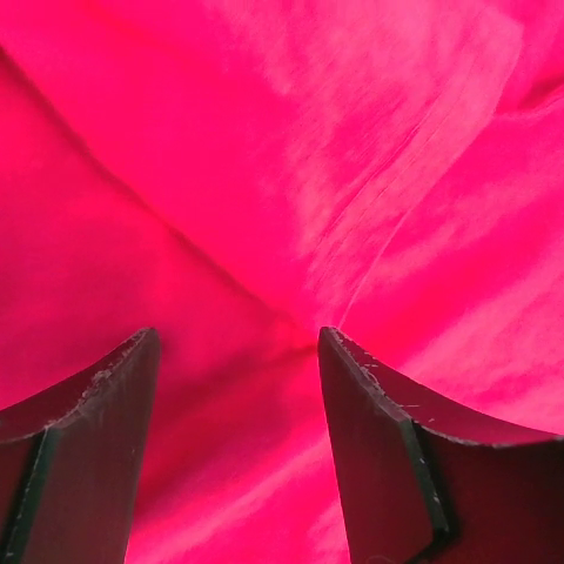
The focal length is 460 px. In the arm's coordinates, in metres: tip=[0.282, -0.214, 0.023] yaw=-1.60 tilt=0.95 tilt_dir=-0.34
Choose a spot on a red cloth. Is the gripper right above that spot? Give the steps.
Red cloth: pixel (235, 176)
Going straight down, the gripper lands at: (224, 337)
Offset right in the picture ≈ 0.002 m
Offset up in the picture ≈ 0.054 m
Picture right, in the arm's axes = (cos(yaw), sin(yaw)) = (cos(-1.60), sin(-1.60)) = (-0.029, -1.000)
Picture up, in the arm's axes = (-sin(yaw), cos(yaw)) = (1.000, -0.029)
Move = offset right × picture right + offset up × picture up = 0.002 × (-0.029, -1.000) + 0.054 × (1.000, -0.029) = (0.054, -0.004) m
Target = tip + move = (0.282, -0.214) + (0.054, -0.004) = (0.336, -0.218) m
Distance to move = √(0.054² + (-0.004)²) = 0.054 m
Lined up (within 0.02 m)? 0.054 ≥ 0.02, so no
